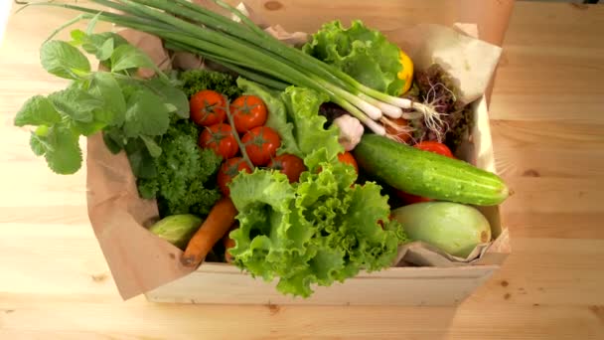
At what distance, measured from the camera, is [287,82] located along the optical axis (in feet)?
3.20

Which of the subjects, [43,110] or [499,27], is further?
[499,27]

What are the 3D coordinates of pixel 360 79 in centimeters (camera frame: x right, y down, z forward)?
(10, -16, 104)

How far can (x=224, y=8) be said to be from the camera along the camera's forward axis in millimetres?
1042

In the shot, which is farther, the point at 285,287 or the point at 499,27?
the point at 499,27

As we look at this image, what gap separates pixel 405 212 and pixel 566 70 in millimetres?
578

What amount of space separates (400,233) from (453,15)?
2.05 ft

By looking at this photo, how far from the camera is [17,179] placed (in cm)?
103

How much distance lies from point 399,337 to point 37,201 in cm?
66

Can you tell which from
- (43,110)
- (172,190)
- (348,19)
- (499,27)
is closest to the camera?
(43,110)

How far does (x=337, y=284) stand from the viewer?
868mm

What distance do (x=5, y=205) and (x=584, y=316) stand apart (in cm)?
100

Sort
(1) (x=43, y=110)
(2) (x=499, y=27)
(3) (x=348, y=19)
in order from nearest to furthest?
(1) (x=43, y=110), (2) (x=499, y=27), (3) (x=348, y=19)

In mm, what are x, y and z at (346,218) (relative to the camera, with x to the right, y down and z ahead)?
(60, 66, 792)

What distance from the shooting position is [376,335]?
3.03ft

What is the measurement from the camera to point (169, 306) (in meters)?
0.93

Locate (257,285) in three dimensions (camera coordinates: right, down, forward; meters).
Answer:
(-0.07, 0.17, 0.86)

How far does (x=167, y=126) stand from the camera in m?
0.79

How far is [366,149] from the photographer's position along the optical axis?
96 centimetres

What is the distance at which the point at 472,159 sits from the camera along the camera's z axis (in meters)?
1.00

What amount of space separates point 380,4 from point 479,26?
1.05 feet

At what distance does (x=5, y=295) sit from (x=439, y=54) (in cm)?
83

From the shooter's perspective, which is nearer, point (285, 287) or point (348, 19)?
point (285, 287)
